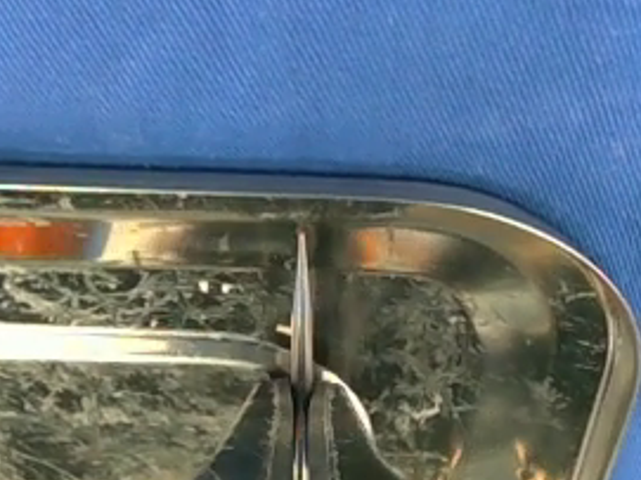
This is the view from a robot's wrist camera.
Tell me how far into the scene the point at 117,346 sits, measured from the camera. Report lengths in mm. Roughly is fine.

137 millimetres

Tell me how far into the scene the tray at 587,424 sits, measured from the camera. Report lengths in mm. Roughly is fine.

143 millimetres

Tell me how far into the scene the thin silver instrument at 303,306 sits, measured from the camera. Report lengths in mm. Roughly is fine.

131 millimetres

